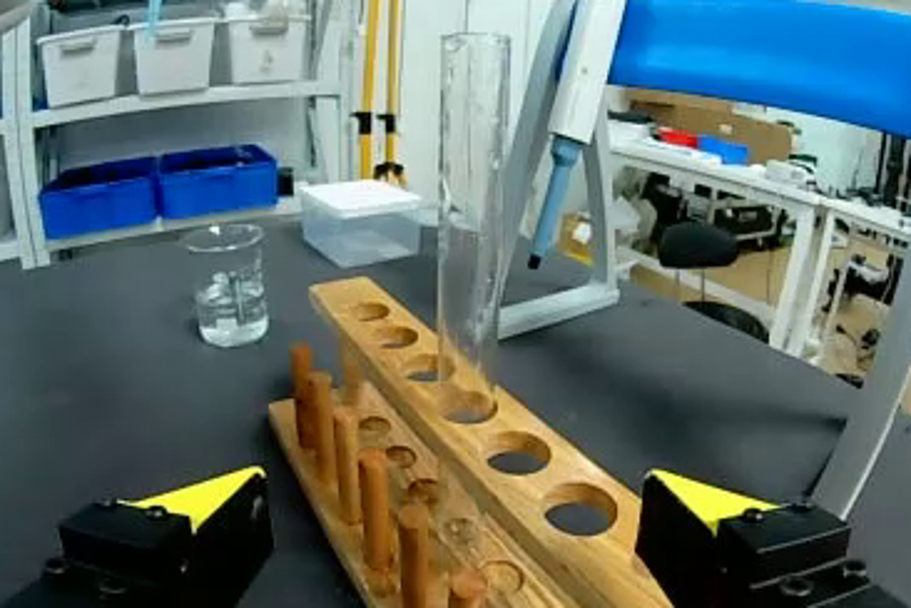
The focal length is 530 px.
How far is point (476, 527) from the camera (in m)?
0.215
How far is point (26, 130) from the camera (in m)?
1.189
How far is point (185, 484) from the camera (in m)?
0.242
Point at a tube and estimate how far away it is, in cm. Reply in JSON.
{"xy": [474, 58], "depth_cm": 13.2}
